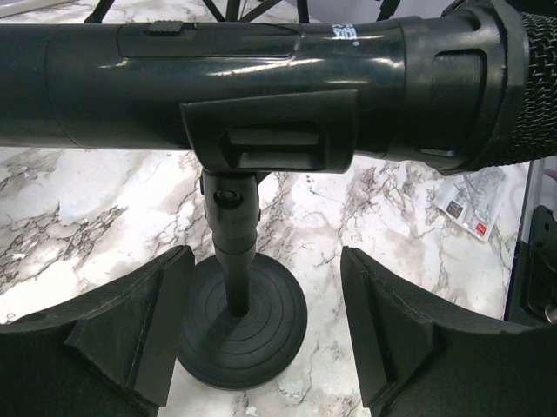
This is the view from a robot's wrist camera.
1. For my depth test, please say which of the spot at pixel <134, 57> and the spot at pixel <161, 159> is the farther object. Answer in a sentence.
Between the spot at pixel <134, 57> and the spot at pixel <161, 159>, the object deeper in the scene is the spot at pixel <161, 159>.
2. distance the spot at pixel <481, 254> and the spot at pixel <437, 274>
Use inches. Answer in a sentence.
From the spot at pixel <481, 254> to the spot at pixel <437, 274> it is 3.3 in.
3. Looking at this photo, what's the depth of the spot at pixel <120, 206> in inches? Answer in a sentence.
By my estimate, the spot at pixel <120, 206> is 12.7 in from the camera.
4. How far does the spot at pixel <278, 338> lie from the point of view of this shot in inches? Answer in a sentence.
The camera sees the spot at pixel <278, 338> at a depth of 10.7 in.
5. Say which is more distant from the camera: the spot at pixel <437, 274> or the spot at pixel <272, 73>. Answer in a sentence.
Of the spot at pixel <437, 274> and the spot at pixel <272, 73>, the one farther from the camera is the spot at pixel <437, 274>.
